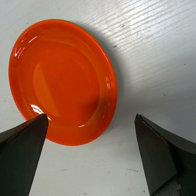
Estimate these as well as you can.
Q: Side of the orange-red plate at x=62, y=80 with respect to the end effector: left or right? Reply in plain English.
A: I'm going with left.
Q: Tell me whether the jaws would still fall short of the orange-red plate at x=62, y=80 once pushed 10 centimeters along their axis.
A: No
